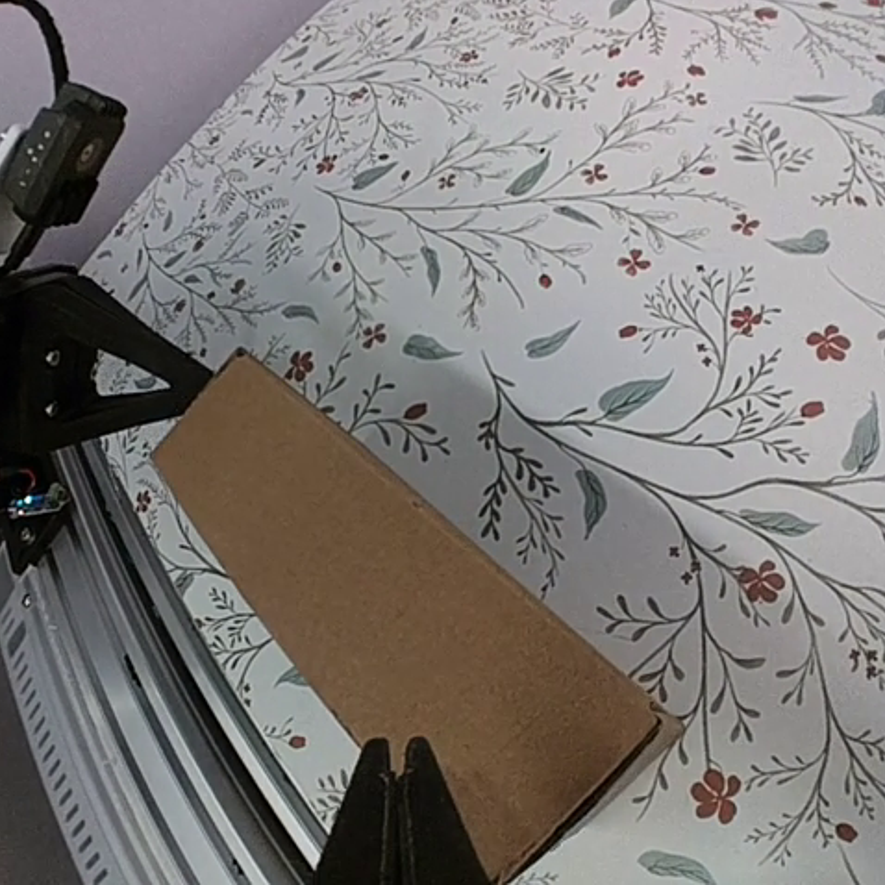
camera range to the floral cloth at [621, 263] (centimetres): 26.2
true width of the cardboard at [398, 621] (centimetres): 5.0
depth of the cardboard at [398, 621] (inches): 5.5
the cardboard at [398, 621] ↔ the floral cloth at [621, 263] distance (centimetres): 19.9
